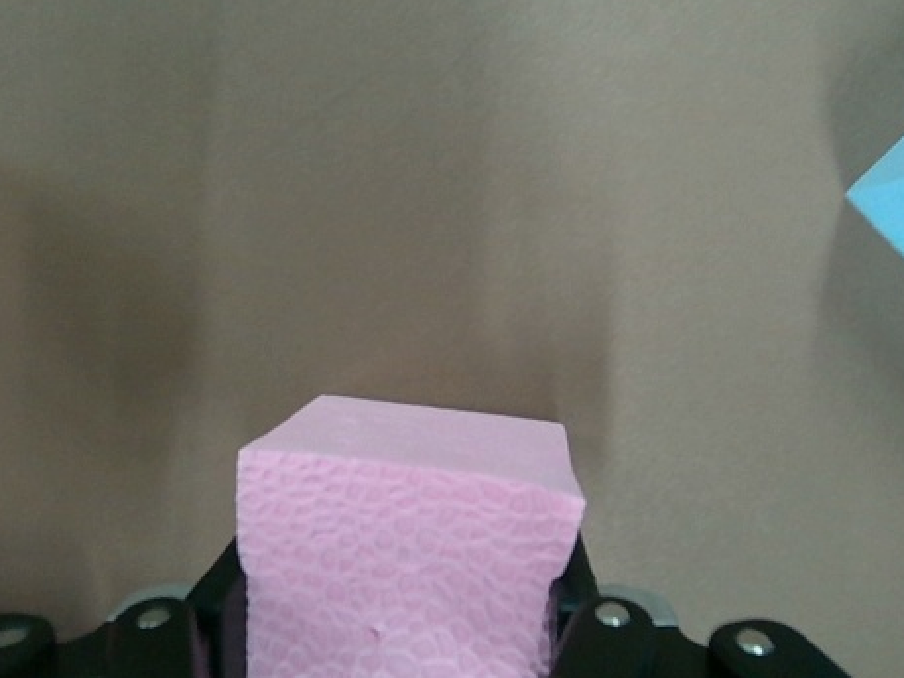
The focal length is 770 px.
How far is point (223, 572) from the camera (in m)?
0.123
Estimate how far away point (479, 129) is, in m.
0.188
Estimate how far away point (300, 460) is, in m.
0.126
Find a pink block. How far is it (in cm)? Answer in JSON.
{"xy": [406, 533], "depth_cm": 12.5}
